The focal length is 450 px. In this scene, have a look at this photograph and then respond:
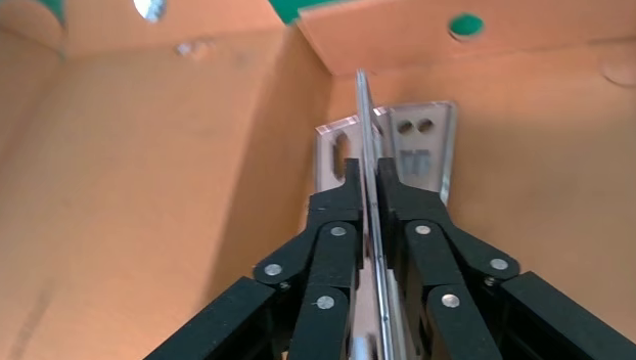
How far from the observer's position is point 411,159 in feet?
0.71

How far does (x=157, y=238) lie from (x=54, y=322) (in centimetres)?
5.6

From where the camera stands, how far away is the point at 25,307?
8.26 inches

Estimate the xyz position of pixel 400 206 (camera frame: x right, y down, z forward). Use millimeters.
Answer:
(24, 8, 131)

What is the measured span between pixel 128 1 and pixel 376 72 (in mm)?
156

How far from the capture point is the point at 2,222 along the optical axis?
0.808 ft

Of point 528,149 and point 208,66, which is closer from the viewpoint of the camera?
point 528,149

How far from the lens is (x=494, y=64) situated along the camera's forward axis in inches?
8.90

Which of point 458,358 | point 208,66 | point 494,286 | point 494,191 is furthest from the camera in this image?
point 208,66

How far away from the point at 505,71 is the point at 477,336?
0.18 meters

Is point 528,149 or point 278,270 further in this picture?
point 528,149

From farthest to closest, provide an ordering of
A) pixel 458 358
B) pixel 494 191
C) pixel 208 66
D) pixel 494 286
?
1. pixel 208 66
2. pixel 494 191
3. pixel 494 286
4. pixel 458 358

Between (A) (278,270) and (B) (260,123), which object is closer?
(A) (278,270)

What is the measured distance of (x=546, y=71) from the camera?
8.38 inches

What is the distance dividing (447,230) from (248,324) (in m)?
0.06

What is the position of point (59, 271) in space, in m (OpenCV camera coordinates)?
(-0.119, 0.042, 0.212)

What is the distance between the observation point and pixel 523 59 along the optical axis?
22.1cm

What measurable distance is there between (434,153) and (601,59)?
0.09 m

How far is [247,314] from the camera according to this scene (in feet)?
0.30

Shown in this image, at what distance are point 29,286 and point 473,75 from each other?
24.1 centimetres

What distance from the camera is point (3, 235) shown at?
241 millimetres

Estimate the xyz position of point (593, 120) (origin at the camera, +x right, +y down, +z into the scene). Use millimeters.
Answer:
(124, -27, 192)

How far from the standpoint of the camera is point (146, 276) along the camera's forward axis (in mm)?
192
